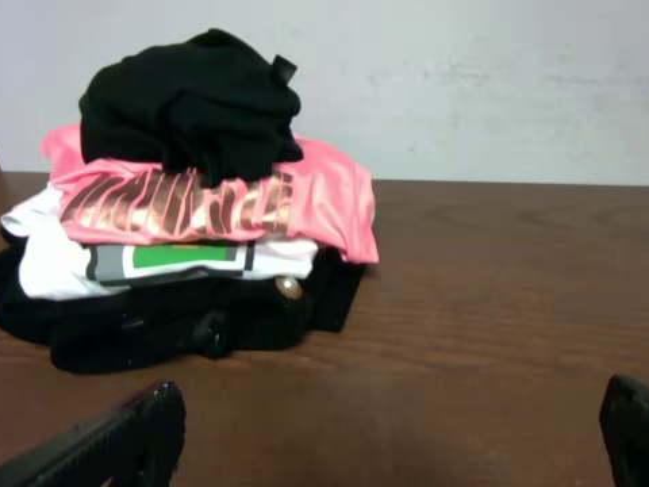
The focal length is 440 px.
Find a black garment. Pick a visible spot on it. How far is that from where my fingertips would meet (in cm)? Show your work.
Where the fingertips would meet: at (380, 399), depth ≈ 9.5 cm
Black garment: at (194, 106), depth ≈ 29.5 cm
Forward = object depth − fingertip depth = 29.5 − 9.5 = 20.0 cm
Right of the fingertips ≈ -12.8 cm
Down from the fingertips ≈ -12.7 cm
Distance = √(forward² + right² + down²) = √(20.0² + (-12.8)² + (-12.7)²) = 26.9 cm
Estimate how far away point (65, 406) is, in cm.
28.8
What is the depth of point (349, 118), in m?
0.577
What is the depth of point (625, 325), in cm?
36.9
